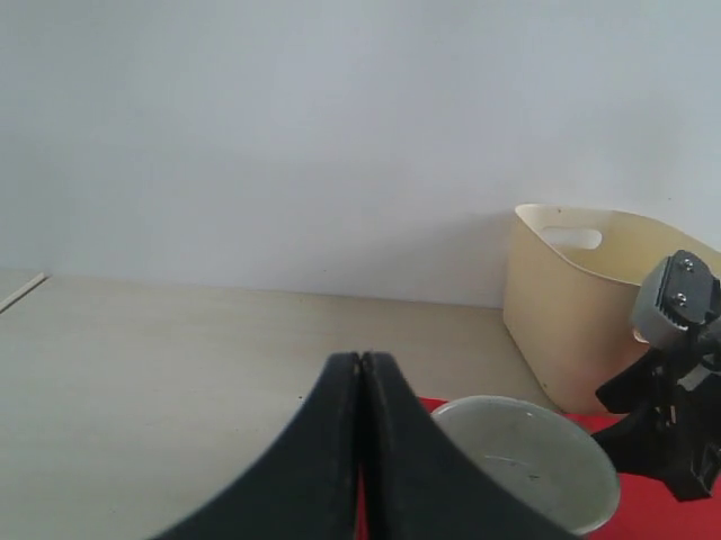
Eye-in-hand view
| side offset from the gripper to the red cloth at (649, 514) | right by 205 mm |
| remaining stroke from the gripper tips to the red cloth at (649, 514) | 204 mm |
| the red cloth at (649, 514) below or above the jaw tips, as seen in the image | below |
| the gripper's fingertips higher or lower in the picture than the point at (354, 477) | higher |
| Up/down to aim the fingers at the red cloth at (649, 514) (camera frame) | down |
